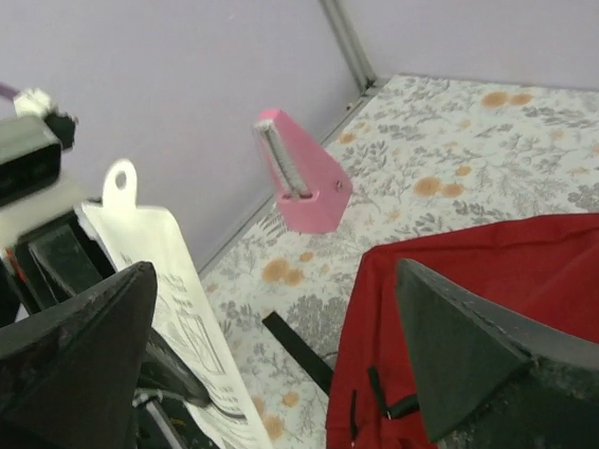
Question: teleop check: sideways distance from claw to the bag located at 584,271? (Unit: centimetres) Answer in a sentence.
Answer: I need to move sideways to line up with the bag located at 584,271, and the move is 26.7 centimetres right.

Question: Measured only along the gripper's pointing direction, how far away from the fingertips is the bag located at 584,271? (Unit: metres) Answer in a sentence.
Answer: Projected onto the approach axis, the distance from the fingertips to the bag located at 584,271 comes to 0.132 metres.

